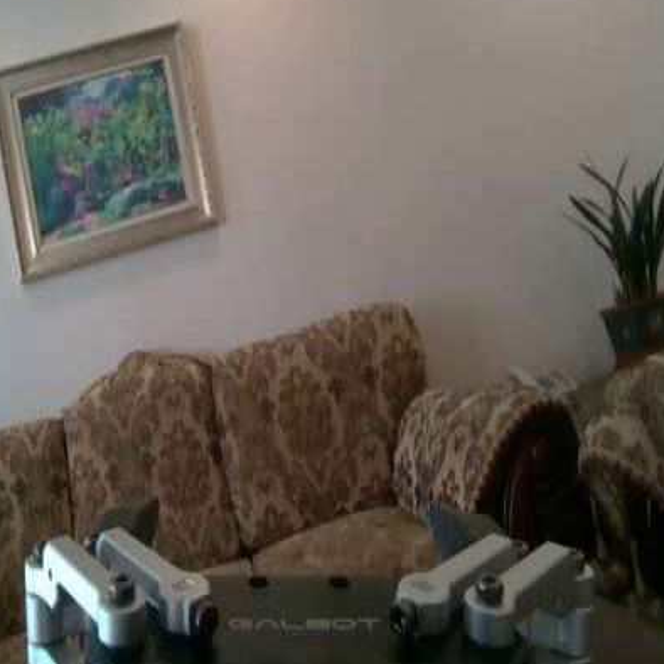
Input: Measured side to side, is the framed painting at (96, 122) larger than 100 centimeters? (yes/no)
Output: No.
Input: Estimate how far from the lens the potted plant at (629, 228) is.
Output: About 223 centimeters.
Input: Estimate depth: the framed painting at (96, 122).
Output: About 221 centimeters.
